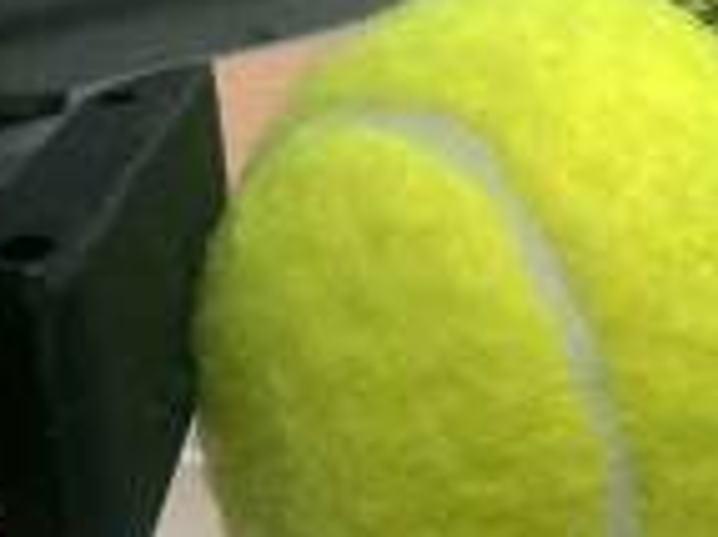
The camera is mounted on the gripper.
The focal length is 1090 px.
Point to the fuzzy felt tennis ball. (x=594, y=363)
